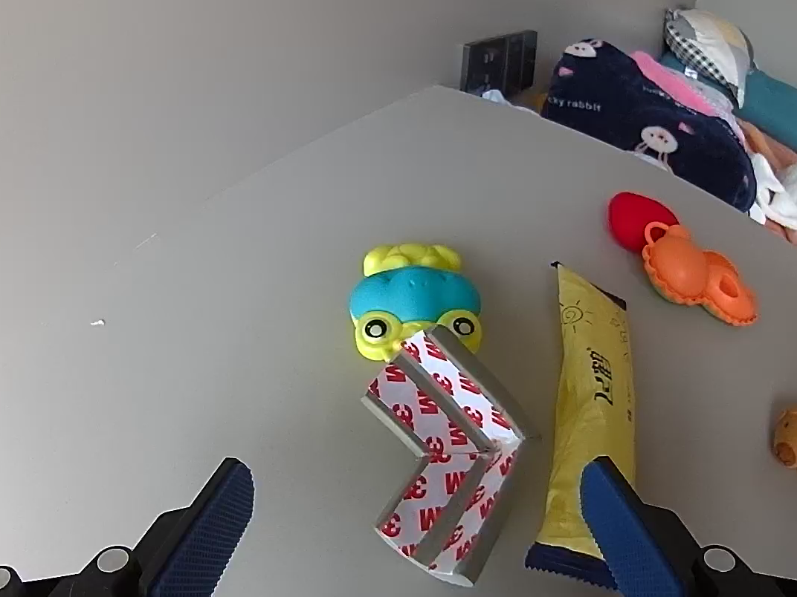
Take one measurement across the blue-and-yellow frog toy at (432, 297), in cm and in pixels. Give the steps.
Actual span ≈ 5.4 cm
Endpoints: (348, 308), (478, 292)
Span in the image = sqrt((478 - 348)^2 + (308 - 292)^2) = 131 px
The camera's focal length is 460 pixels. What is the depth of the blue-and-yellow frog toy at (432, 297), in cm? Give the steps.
Distance from the camera = focal length * actual span / span in the image = 460 * 5.4 / 131 = 19.0 cm
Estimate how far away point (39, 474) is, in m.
0.148
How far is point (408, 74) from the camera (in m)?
0.361
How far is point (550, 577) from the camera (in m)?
0.142
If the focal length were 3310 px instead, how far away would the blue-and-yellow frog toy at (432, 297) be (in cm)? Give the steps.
Distance from the camera = focal length * actual span / span in the image = 3310 * 5.4 / 131 = 136.4 cm
